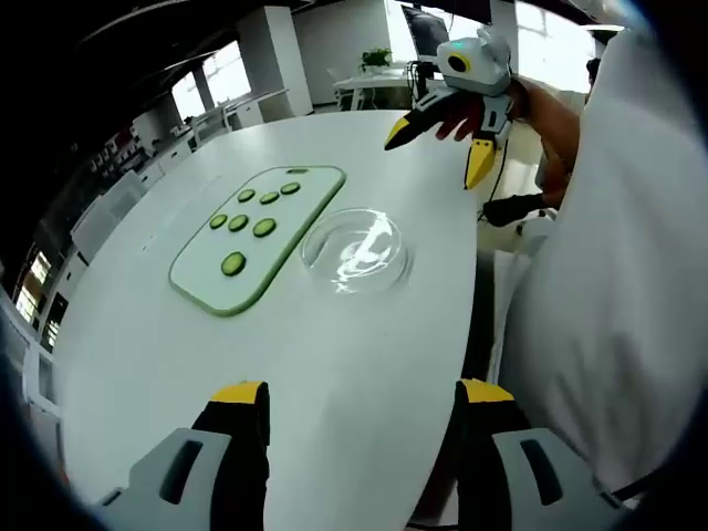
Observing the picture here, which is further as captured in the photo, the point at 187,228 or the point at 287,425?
the point at 187,228

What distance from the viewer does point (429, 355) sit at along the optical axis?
0.548ft

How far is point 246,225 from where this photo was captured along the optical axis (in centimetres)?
29.6

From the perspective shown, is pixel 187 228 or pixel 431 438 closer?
pixel 431 438

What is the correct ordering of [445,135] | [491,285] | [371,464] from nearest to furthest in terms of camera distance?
[371,464]
[445,135]
[491,285]

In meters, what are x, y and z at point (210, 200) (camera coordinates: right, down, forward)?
(-0.305, -0.137, 0.387)

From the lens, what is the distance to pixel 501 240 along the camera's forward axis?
1249 millimetres

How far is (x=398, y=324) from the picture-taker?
0.188 metres

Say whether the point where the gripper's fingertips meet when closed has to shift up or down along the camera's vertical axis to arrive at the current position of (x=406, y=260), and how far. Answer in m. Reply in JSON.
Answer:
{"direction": "up", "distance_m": 0.058}

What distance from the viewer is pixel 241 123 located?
220.5 centimetres

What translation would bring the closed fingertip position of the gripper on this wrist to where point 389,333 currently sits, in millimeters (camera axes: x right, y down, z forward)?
(25, 2, 59)

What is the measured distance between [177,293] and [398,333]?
0.283 m

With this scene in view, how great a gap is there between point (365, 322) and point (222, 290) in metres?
0.162

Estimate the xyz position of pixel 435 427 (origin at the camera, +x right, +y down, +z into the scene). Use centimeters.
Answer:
(5.2, 11.2, 13.1)

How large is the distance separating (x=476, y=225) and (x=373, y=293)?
150 mm

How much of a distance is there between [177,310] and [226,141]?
85.3 centimetres

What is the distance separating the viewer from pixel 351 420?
0.468ft

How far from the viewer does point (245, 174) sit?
0.430 m

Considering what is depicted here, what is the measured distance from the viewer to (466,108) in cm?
22.3

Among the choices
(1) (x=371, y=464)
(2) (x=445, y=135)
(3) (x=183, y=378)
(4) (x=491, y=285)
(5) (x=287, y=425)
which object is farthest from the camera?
(4) (x=491, y=285)

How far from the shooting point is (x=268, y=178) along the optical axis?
386 mm

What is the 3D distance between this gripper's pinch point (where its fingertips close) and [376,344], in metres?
0.057

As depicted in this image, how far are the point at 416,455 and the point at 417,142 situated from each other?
1.619 ft

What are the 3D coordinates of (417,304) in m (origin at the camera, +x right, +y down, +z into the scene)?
(0.048, 0.031, 0.196)

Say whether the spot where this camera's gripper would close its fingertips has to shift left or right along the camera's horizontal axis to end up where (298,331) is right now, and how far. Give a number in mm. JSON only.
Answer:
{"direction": "left", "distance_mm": 53}

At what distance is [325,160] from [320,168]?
38 millimetres

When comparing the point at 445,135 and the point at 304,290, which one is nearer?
the point at 304,290
